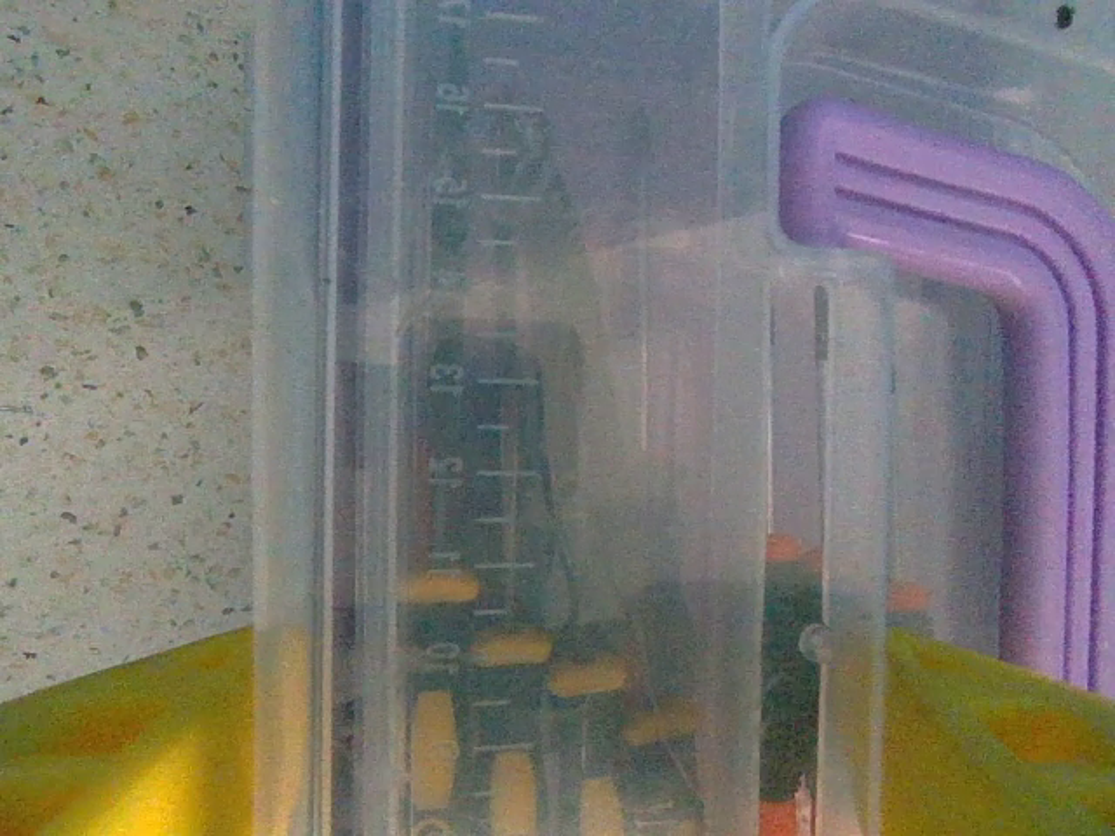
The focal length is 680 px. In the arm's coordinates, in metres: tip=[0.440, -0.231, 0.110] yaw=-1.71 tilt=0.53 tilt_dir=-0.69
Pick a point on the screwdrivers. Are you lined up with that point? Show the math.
Screwdrivers: pixel (506, 732)
Going straight down, the gripper lands at: (566, 666)
Error right in the picture: about -0.011 m
Error up in the picture: about -0.004 m
Picture right, in the arm's axes = (cos(yaw), sin(yaw)) = (cos(-1.71), sin(-1.71)) = (-0.139, -0.990)
Picture up, in the arm's axes = (-sin(yaw), cos(yaw)) = (0.990, -0.139)
Move = error right * picture right + error up * picture up = -0.011 * (-0.139, -0.990) + (-0.004) * (0.990, -0.139) = (-0.002, 0.011) m
Goal = tip + move = (0.440, -0.231) + (-0.002, 0.011) = (0.438, -0.220) m
Length of the move = sqrt((-0.002)^2 + 0.011^2) = 0.011 m
Lined up (within 0.02 m)? 0.011 < 0.02, so yes
